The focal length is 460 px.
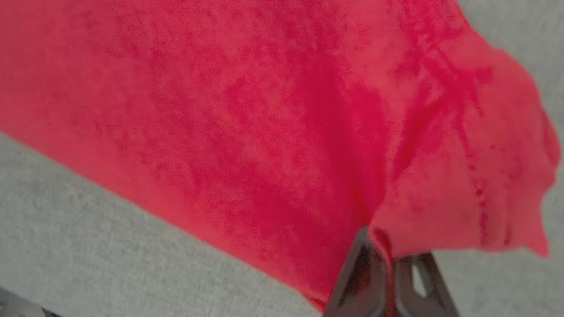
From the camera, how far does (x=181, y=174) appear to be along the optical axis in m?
0.17

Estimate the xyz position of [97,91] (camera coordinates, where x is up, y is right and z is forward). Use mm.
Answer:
(22, -62, 174)

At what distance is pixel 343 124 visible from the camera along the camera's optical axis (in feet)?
0.49

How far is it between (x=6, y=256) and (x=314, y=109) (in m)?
0.13

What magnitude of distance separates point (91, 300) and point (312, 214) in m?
0.09

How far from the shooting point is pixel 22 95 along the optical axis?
181 millimetres

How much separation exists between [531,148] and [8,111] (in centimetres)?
18.0

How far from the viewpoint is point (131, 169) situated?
0.578 feet

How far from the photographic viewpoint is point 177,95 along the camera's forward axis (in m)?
0.17

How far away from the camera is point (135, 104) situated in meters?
0.17

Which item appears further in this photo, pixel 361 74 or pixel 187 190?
pixel 187 190

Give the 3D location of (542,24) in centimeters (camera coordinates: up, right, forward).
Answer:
(4.3, 8.0, 13.2)

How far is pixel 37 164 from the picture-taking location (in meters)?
0.18

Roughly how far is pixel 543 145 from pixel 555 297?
0.200ft

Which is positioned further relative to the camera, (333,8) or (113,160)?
(113,160)

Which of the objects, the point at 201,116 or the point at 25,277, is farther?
the point at 25,277

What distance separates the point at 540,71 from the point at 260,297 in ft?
0.41

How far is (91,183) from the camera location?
0.594 ft

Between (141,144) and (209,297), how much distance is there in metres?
0.06

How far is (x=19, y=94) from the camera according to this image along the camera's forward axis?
0.596 ft

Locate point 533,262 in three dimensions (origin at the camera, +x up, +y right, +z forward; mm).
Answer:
(-37, 89, 145)
